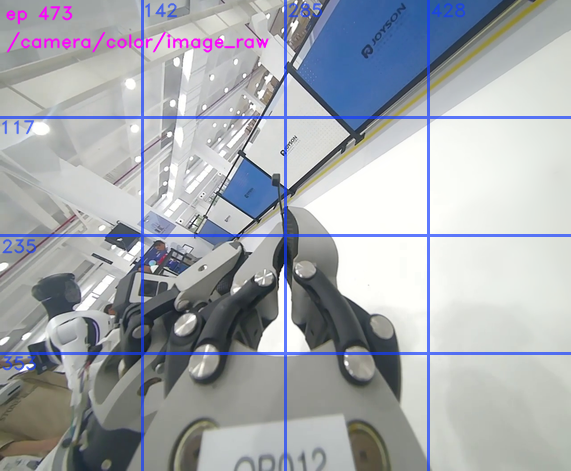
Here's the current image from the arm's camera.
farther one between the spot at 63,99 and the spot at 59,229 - the spot at 59,229
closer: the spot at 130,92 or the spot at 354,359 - the spot at 354,359
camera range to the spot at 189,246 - 519 centimeters
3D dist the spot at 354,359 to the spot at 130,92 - 782 centimeters
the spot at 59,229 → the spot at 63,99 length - 429 centimeters
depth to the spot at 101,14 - 436 centimeters
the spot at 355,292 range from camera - 28 centimeters
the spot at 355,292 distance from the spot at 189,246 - 562 centimeters
